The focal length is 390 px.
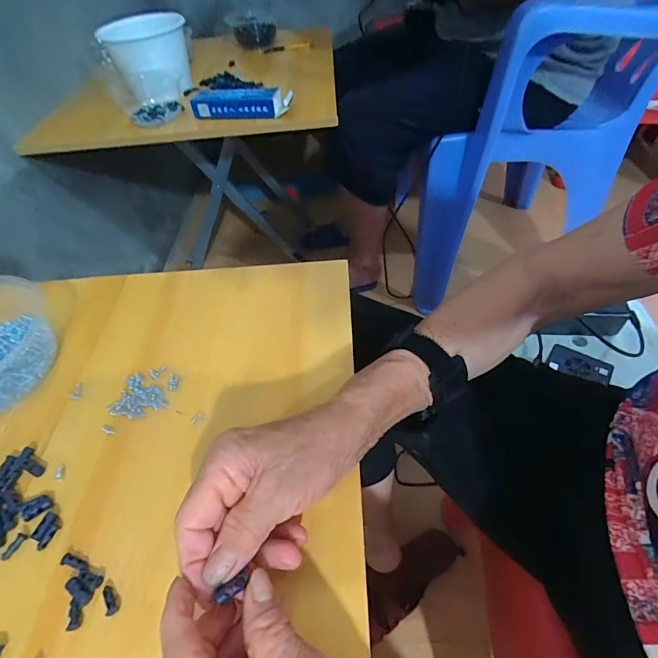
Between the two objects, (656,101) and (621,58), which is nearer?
(621,58)

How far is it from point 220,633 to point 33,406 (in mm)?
254

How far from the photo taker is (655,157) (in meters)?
1.208

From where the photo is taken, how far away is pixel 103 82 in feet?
2.680

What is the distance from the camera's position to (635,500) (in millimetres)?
244

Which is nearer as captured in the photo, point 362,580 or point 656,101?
point 362,580

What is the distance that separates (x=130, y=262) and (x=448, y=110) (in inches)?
31.96

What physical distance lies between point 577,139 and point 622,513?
0.716 metres

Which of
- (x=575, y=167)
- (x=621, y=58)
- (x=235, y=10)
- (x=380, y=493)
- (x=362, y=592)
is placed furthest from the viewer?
(x=235, y=10)

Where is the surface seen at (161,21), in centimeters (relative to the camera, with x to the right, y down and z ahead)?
(-26.3, -48.3, 61.4)

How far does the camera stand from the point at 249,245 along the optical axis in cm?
108.7

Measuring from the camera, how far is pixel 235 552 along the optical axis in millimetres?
209

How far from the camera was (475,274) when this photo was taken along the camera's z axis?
3.558 ft

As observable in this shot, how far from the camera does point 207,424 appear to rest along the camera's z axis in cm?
31.3

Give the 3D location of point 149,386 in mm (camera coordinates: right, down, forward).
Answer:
(-153, 49, 334)

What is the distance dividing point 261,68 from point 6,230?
1.991 feet

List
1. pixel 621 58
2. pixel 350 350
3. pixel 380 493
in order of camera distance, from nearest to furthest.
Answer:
pixel 350 350 → pixel 380 493 → pixel 621 58

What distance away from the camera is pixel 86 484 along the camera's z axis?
0.947 ft

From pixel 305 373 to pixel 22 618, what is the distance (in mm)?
238

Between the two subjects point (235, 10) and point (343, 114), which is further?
point (235, 10)

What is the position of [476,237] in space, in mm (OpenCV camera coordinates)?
(408, -252, 1077)

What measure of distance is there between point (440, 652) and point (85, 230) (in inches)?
39.71

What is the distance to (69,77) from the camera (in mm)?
780
